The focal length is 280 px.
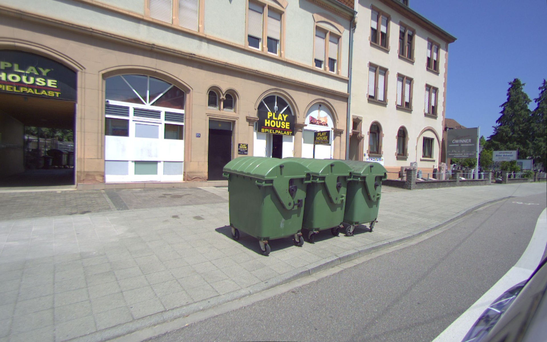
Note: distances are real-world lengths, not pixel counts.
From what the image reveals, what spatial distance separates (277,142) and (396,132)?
808cm

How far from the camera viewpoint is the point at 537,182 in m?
25.0

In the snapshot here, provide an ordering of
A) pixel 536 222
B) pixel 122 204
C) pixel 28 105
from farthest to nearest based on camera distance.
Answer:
pixel 28 105 → pixel 536 222 → pixel 122 204

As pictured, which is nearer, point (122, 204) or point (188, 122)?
point (122, 204)

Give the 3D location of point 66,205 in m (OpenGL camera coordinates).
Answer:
(-5.04, -0.90, -7.02)

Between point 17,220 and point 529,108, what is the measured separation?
2616 inches

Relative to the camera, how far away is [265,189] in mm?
4236

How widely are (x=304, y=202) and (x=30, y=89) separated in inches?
349

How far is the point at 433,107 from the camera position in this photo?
21.8m

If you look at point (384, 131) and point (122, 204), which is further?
point (384, 131)

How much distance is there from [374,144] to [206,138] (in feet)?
39.4

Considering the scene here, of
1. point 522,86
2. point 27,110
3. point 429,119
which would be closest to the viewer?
point 27,110

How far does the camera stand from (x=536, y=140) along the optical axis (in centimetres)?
4649

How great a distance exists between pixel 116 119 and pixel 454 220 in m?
11.1

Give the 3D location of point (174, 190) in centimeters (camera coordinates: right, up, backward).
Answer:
(-328, -76, -972)

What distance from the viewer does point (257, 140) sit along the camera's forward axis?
1290cm

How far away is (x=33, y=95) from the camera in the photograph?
8375mm

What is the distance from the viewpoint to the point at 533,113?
47.6 meters

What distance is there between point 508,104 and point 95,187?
6421 centimetres

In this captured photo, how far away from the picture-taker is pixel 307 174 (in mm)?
4678

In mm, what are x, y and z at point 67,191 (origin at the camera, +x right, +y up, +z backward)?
(-6149, -692, -8610)

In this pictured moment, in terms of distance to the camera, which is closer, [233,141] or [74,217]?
[74,217]

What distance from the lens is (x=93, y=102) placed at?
9.03 m
